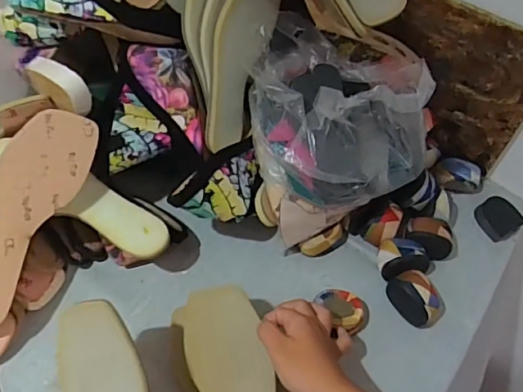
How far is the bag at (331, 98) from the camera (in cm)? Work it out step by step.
Opposite edges: (309, 20), (309, 203)
Real span ≈ 21.8 cm
Apparent span = 203 - 20 = 183 px
Focal length ≈ 480 px
Depth = focal length * real span / apparent span = 480 * 21.8 / 183 = 57.2 cm
